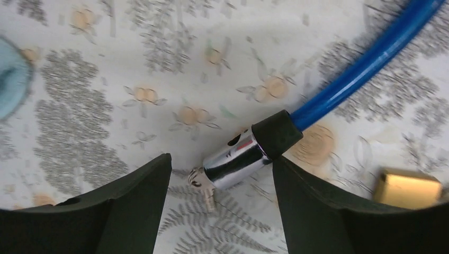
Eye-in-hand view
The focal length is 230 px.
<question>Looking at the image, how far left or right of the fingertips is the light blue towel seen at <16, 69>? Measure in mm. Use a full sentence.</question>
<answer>Centering the tool tip on the light blue towel seen at <16, 69> calls for a sideways translation of 146 millimetres to the left.</answer>
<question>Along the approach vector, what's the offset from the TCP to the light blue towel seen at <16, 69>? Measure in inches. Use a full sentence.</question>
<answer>Looking down the gripper's axis, the fingertips are behind the light blue towel seen at <16, 69> by 2.1 inches.</answer>
